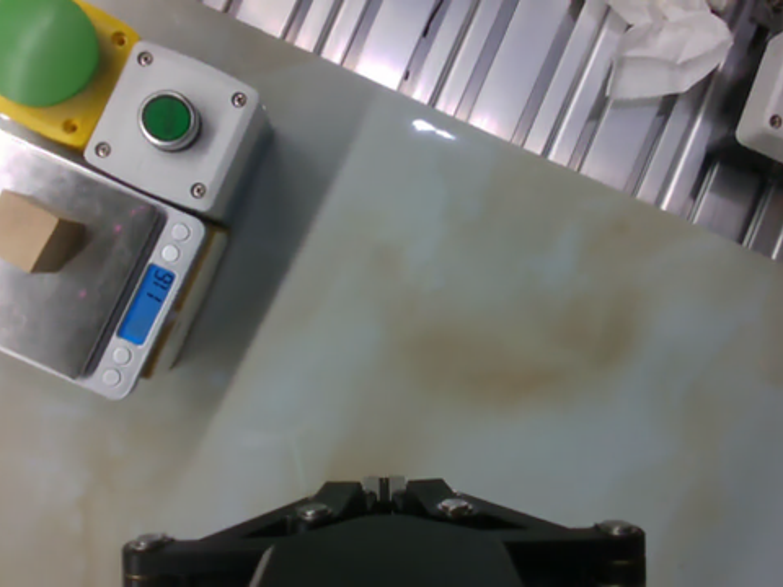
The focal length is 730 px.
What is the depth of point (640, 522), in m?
0.458
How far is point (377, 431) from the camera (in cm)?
44.9
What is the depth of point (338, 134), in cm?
45.4
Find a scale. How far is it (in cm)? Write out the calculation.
Position in the image: (90, 318)
Endpoints: (24, 360), (106, 179)
Size in the image = sqrt((106 - 24)**2 + (360 - 179)**2) = 199 px
Real size ~ 10.0 cm
Depth = focal length * real size / size in the image = 730 * 10.0 / 199 = 36.7 cm
